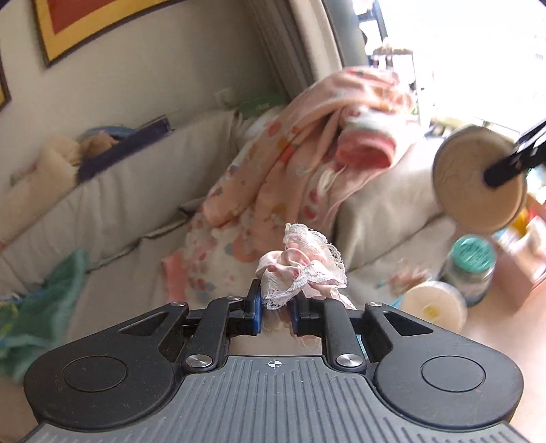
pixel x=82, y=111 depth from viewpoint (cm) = 72.3
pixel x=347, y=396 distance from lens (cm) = 4.7
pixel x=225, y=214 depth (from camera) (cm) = 52.7
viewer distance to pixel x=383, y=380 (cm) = 5.1
